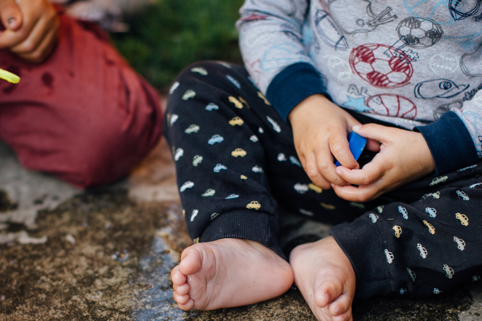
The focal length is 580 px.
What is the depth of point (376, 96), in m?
0.62
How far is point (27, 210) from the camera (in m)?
0.76
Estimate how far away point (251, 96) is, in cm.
67.6
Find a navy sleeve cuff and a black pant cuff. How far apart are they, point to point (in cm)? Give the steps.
Navy sleeve cuff: pixel (294, 87), depth ≈ 62.7 cm
Black pant cuff: pixel (245, 228), depth ≈ 58.6 cm
Gap across the image ≈ 16.2 cm
Depth gap = 62.7 - 58.6 = 4.1 cm
Distance = √(gap across the image² + depth gap²) = √(16.2² + 4.1²) = 16.7 cm
